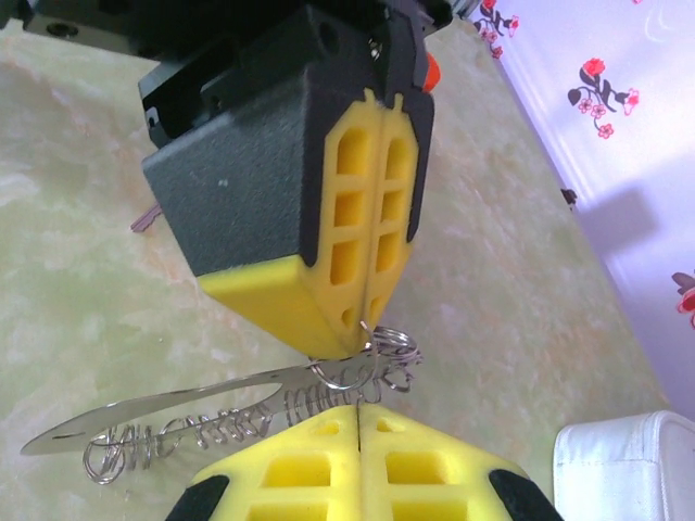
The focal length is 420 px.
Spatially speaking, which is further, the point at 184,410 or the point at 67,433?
the point at 184,410

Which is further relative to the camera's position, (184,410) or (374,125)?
(184,410)

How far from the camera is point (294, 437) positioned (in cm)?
7.6

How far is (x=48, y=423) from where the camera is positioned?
0.737 ft

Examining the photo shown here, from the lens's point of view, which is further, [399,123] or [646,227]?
[646,227]

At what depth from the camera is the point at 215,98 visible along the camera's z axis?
9.3cm

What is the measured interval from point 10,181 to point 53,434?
16.0 cm

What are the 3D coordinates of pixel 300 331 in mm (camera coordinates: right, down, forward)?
(-12, 17, 101)

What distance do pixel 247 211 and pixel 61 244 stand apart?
9.48 inches

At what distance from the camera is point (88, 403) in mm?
237

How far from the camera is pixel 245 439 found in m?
0.269

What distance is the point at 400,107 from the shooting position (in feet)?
0.335

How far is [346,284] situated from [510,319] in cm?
38.6

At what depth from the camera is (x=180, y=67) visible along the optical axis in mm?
97

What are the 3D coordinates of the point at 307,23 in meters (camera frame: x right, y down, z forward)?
(-0.008, -0.044, 0.078)

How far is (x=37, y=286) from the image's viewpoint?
0.816ft

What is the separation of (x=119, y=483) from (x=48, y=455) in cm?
3.9
